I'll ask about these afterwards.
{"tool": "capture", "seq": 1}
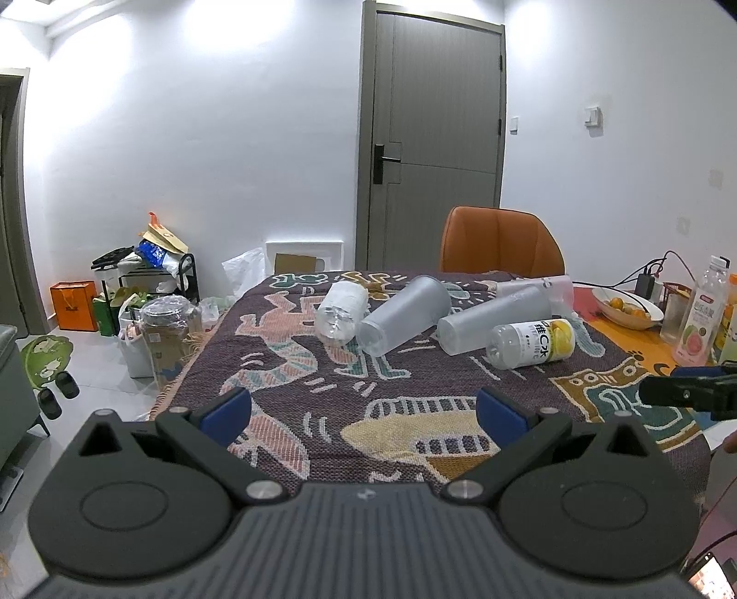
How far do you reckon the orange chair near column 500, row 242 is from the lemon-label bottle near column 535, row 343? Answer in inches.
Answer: 29.6 in
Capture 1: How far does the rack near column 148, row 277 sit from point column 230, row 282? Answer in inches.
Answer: 21.9 in
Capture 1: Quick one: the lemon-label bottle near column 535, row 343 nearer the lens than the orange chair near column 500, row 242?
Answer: yes
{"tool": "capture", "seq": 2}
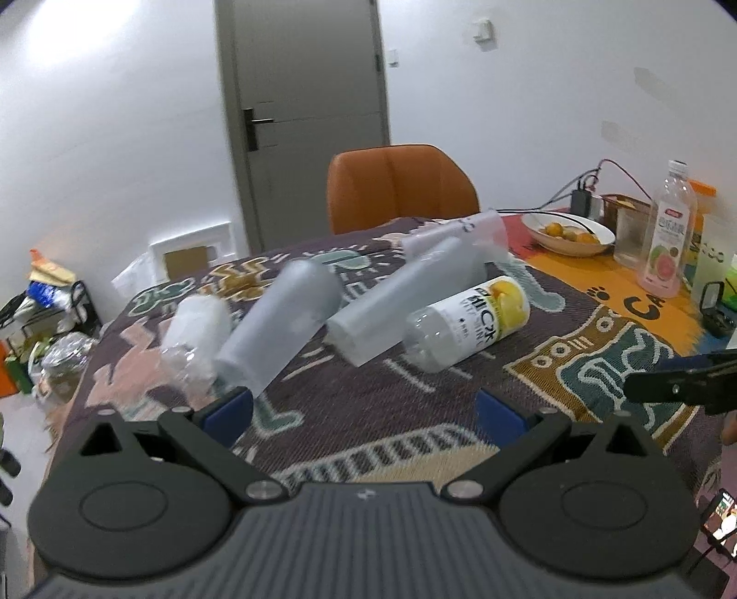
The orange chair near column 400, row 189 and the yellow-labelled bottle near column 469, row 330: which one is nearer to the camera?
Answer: the yellow-labelled bottle
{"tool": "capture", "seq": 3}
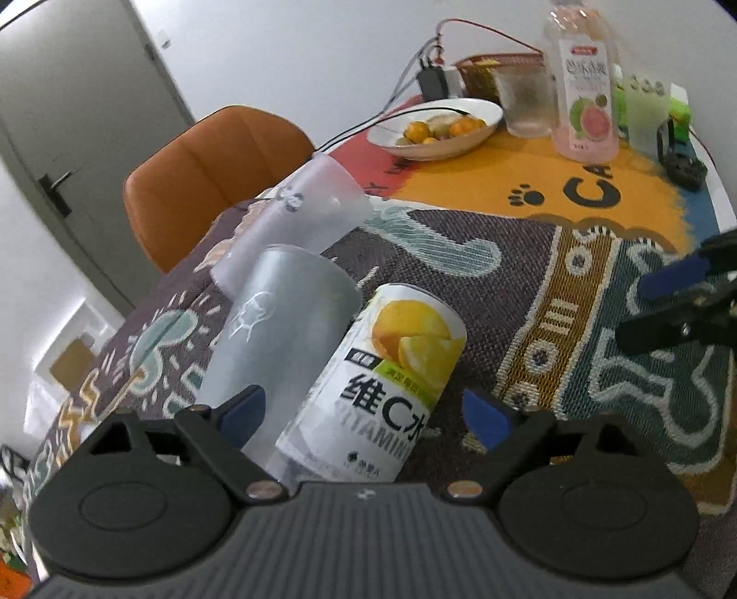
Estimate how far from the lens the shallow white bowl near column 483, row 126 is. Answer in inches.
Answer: 15.8 in
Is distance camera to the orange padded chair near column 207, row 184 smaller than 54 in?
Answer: yes
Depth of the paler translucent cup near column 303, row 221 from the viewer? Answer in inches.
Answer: 11.4 in
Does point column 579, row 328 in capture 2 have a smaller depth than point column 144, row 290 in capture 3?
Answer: yes
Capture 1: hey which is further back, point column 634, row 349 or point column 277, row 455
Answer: point column 634, row 349
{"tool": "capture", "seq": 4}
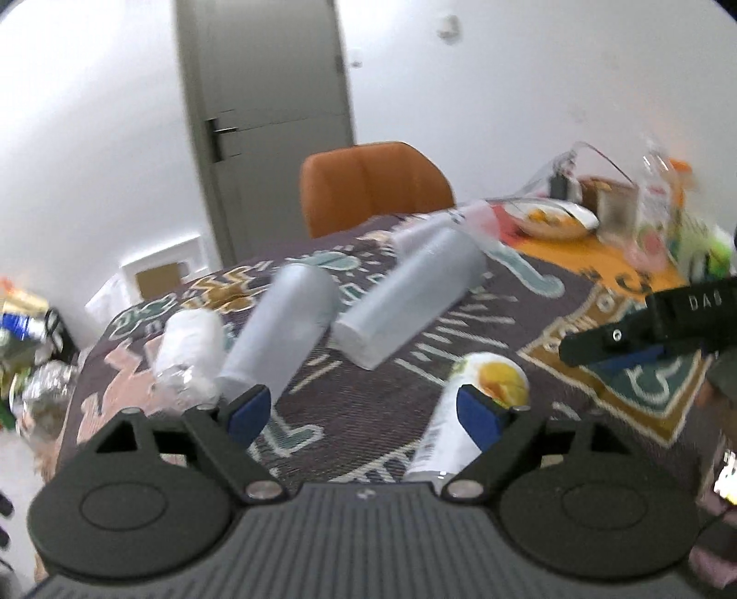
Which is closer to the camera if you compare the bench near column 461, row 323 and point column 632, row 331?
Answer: point column 632, row 331
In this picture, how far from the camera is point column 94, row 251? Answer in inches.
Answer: 51.2 in
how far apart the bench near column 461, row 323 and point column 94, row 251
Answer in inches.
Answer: 69.5 in
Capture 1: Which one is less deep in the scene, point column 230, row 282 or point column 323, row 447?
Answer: point column 323, row 447
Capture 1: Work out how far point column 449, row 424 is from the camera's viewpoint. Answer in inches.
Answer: 13.6 in
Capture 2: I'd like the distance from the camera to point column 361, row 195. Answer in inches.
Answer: 34.7 in
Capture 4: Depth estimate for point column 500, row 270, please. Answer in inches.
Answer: 17.5 in
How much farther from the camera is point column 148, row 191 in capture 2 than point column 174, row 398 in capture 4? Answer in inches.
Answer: 45.0 in
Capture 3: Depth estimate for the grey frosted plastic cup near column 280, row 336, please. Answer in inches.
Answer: 7.6 in
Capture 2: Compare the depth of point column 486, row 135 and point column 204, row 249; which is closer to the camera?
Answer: point column 486, row 135
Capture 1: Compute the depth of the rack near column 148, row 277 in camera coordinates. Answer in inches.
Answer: 69.1 in
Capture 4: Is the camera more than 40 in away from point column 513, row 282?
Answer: no
